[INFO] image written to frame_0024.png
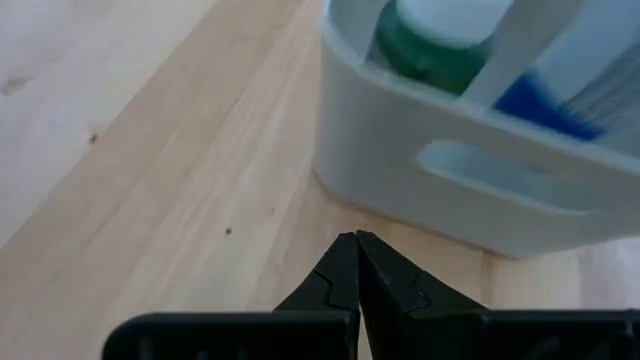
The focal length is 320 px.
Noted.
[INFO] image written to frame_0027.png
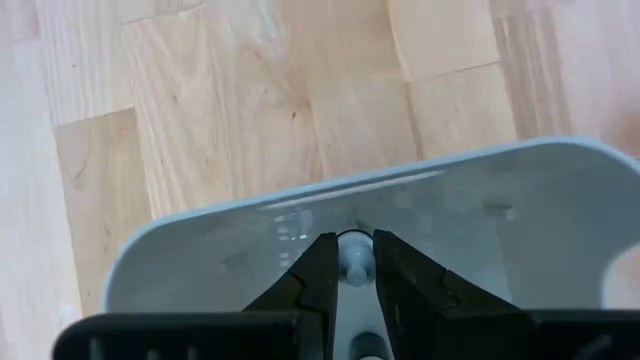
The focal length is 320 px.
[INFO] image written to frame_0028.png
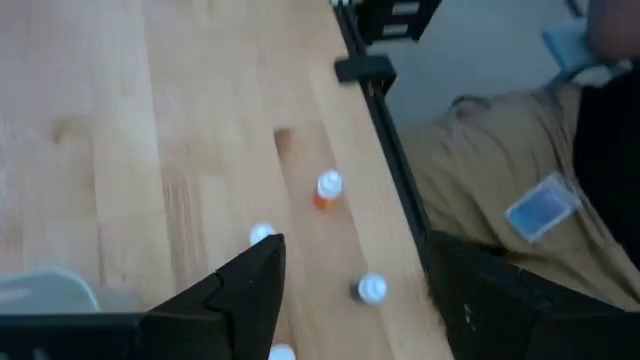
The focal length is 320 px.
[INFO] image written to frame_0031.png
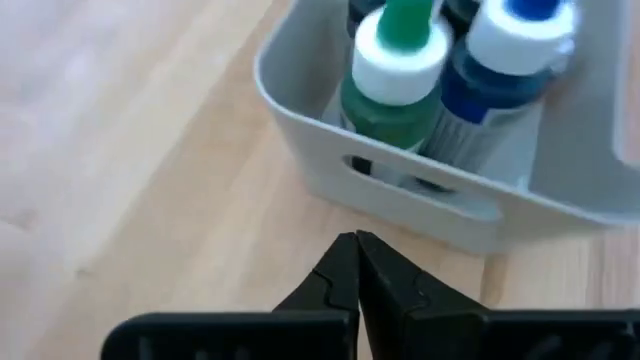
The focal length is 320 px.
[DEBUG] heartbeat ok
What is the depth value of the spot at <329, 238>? 0.169 m
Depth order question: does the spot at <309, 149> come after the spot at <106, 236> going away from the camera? no
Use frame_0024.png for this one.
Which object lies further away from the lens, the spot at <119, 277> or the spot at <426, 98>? the spot at <119, 277>
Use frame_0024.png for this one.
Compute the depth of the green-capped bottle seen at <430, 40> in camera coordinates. 0.087 m
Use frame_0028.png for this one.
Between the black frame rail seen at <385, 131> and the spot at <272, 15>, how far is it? 0.162 m
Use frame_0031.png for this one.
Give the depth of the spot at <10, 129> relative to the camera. 0.199 m
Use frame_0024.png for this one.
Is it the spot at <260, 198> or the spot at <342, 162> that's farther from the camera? the spot at <260, 198>
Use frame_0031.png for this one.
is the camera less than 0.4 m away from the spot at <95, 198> yes
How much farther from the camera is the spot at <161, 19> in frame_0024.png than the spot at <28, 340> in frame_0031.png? 0.046 m
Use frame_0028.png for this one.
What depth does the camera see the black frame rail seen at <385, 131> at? 0.298 m
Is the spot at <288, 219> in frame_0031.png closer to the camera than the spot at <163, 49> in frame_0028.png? yes
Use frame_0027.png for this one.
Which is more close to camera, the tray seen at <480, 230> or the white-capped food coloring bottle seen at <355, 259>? the white-capped food coloring bottle
